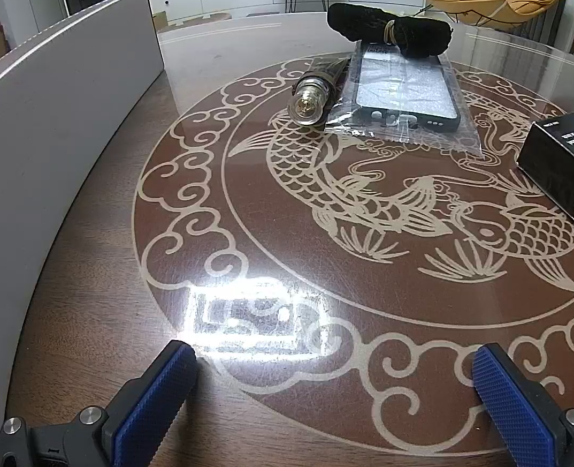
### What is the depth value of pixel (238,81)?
8.0 inches

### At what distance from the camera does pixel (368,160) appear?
5.4 inches

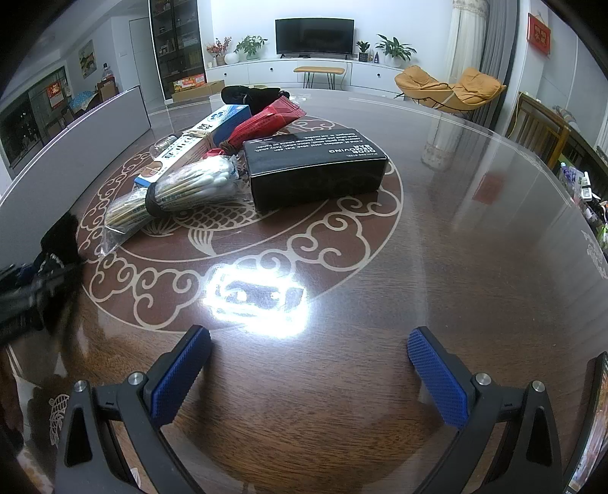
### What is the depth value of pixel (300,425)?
3.8 inches

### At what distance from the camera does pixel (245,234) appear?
6.6 inches

